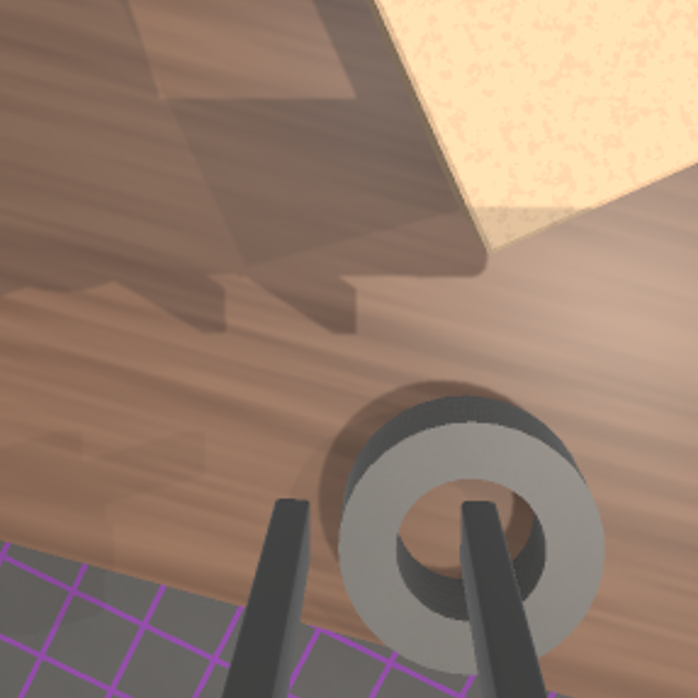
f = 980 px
Quick one: depth of the spot at (42, 244) in centimeters?
Answer: 22.2
Could you work out the distance between the spot at (203, 346) and the spot at (351, 655) in centimeters?
Answer: 8.3
Estimate how far from the lens the spot at (134, 674) is. [centimeters]
Answer: 25.0
What's the depth to the spot at (203, 346) in centimeters?
Answer: 22.6
